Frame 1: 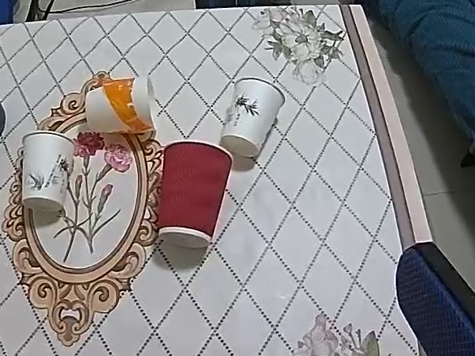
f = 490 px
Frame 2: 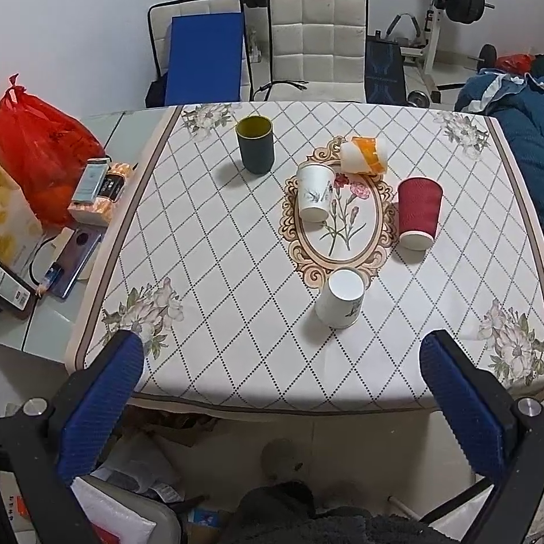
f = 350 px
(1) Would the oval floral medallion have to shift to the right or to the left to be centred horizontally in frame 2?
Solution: Left
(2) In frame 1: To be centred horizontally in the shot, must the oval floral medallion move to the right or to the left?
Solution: Right
